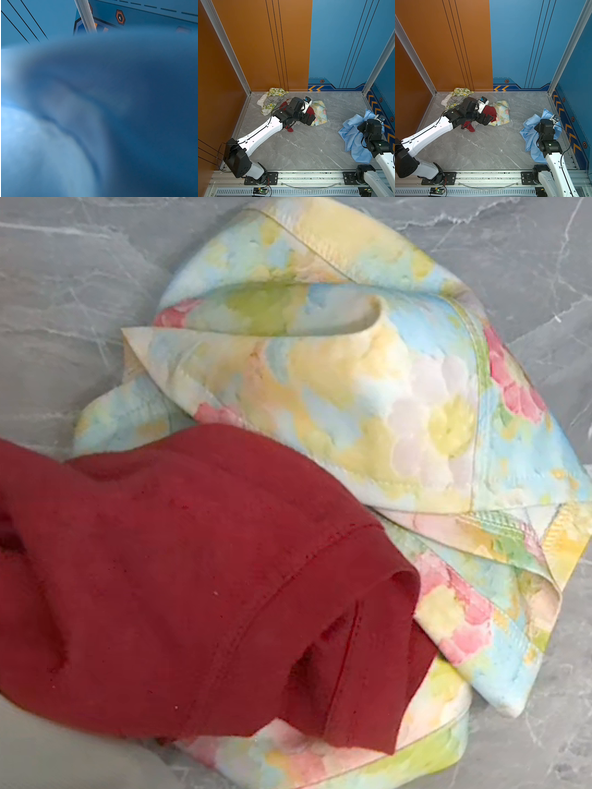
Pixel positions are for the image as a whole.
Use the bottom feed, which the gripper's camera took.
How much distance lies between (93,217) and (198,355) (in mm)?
173

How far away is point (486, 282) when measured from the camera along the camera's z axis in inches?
16.18

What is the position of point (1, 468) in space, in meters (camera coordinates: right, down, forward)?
(-0.078, -0.005, 0.250)

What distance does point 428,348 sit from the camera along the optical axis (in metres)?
0.274

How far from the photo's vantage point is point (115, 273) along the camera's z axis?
1.422 ft

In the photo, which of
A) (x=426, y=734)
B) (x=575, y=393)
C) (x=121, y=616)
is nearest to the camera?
(x=121, y=616)

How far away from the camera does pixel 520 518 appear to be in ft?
0.995

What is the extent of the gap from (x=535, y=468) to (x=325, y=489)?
10.0 cm

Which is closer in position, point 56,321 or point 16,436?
point 16,436

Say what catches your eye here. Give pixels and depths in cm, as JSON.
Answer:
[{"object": "red garment", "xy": [146, 575], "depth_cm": 23.9}, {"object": "pastel floral cloth", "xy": [375, 372], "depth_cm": 26.7}]

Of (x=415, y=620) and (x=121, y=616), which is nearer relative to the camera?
(x=121, y=616)

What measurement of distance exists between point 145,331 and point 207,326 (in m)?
0.031

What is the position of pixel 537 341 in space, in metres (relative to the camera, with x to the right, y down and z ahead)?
(0.132, -0.079, 0.392)

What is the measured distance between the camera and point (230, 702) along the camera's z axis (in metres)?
0.245

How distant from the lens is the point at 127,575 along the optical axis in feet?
0.776

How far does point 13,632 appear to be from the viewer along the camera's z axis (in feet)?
0.790

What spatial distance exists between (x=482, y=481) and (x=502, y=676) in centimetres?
7.5

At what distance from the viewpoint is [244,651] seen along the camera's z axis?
24.6 cm
